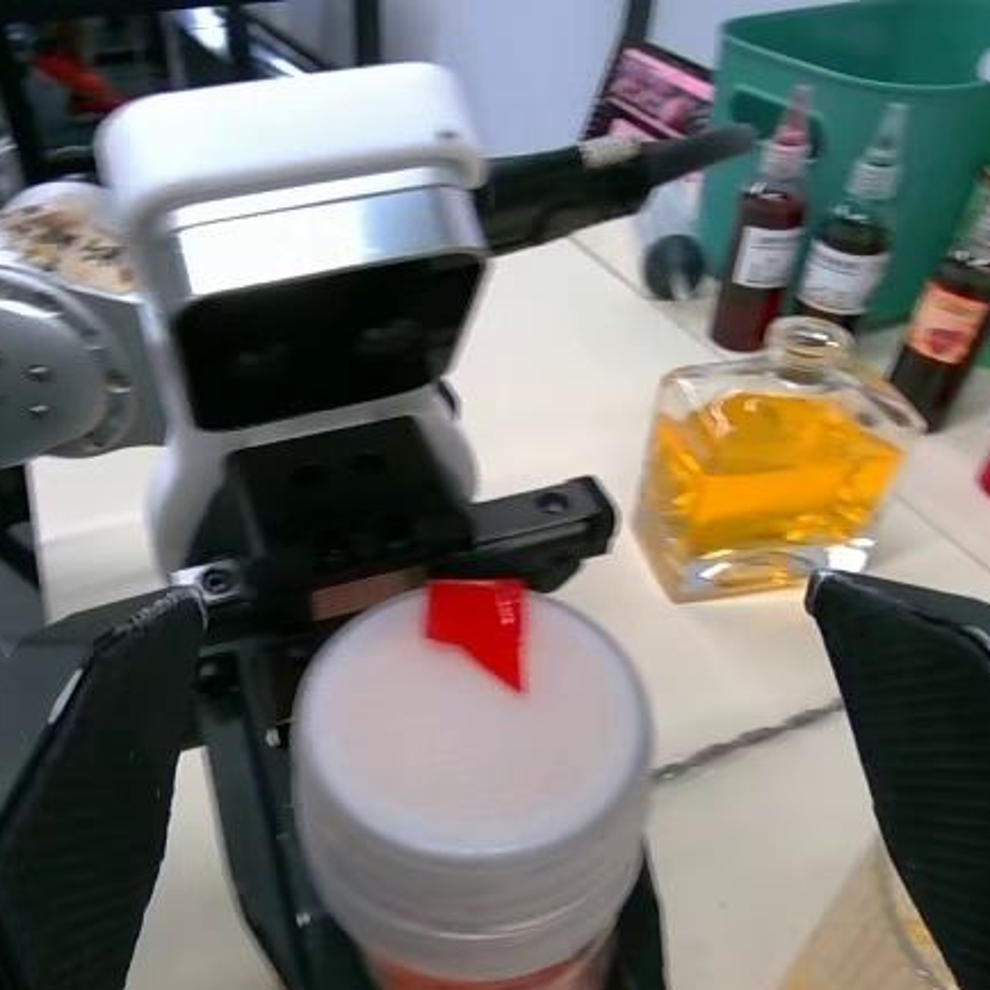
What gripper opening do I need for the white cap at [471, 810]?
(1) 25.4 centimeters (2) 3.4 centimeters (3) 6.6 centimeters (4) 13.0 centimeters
2

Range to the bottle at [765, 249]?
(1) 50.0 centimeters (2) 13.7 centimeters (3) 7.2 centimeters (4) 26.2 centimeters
1

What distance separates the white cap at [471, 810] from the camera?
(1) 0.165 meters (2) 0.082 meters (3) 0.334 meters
2

